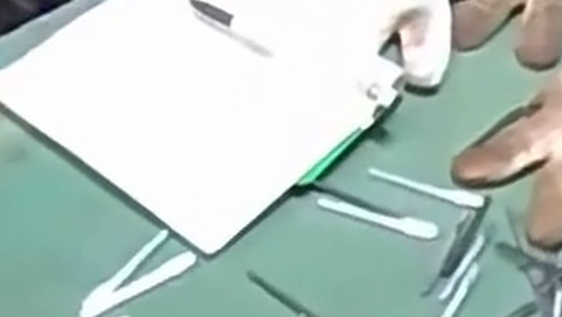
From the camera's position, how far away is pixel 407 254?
66.6 centimetres

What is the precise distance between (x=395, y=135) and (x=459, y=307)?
13.2cm

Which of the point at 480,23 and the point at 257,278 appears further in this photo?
the point at 480,23

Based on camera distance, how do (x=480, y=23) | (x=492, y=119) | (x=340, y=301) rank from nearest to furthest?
(x=340, y=301)
(x=492, y=119)
(x=480, y=23)

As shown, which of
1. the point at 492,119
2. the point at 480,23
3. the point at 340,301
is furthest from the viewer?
the point at 480,23

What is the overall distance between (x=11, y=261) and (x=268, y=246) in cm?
14.3

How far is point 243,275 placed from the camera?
0.652m

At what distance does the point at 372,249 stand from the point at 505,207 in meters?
0.081

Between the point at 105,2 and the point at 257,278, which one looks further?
the point at 105,2

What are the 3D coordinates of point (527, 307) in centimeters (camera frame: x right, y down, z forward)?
(13.1, 7.9, 63.6)

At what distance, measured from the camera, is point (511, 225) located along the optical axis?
26.60 inches

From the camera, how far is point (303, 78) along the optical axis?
74.4 cm

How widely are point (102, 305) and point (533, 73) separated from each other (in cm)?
31.3

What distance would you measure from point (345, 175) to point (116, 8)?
202 millimetres

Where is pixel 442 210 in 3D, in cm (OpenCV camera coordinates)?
(9.3, 3.0, 68.9)

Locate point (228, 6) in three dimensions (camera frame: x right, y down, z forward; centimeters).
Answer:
(-3.4, -10.0, 79.1)

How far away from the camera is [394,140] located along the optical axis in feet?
2.375

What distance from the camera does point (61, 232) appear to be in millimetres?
674

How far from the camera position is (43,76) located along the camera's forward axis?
761mm

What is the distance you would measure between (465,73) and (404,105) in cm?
5.7

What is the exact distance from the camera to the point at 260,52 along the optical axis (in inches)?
29.95

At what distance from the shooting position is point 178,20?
77.9 cm

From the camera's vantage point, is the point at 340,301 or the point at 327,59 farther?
the point at 327,59
